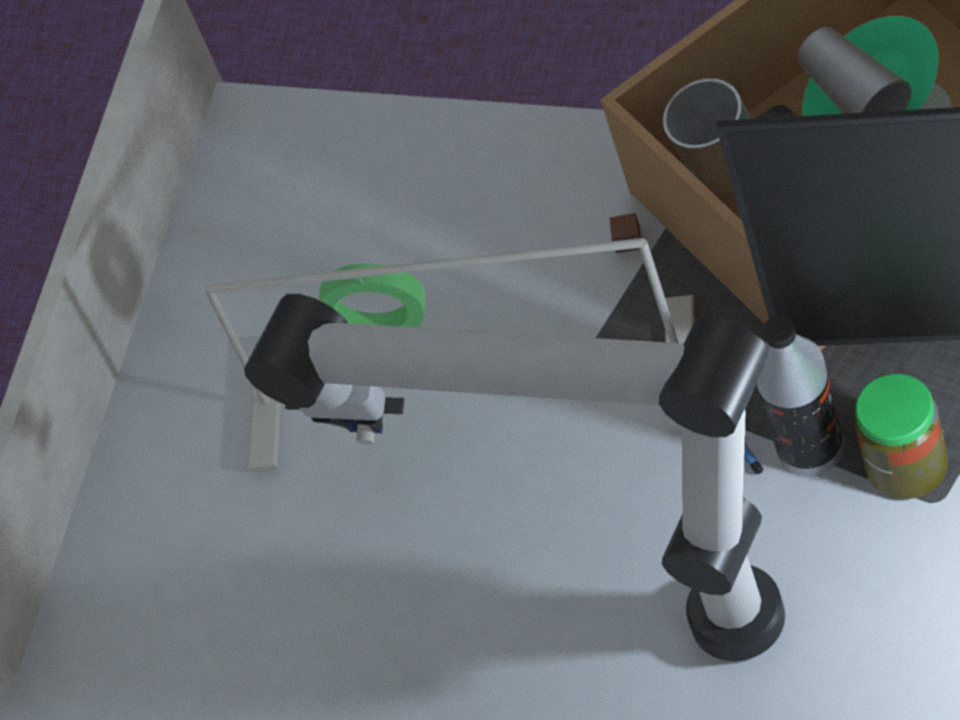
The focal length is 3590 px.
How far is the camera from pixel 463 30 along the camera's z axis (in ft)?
15.860

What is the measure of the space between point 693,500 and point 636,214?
2.023 ft

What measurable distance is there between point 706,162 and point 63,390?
0.711 m

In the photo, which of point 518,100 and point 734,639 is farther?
point 518,100

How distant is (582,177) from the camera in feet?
12.766

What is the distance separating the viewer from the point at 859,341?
3589mm

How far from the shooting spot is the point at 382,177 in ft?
12.958

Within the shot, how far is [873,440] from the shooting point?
3.511 m

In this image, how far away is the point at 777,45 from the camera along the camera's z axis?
151.09 inches

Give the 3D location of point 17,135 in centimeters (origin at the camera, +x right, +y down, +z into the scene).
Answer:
(-63.1, -30.7, 490.5)

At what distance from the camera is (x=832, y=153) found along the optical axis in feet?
10.884

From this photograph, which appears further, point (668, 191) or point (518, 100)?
point (518, 100)

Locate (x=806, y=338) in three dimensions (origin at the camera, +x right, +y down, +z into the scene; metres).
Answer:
(0.326, -0.022, 3.592)

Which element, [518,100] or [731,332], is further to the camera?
[518,100]

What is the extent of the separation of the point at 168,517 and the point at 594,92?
119.0cm

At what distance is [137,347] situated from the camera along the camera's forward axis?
3.898 m

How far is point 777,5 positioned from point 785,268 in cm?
41.7
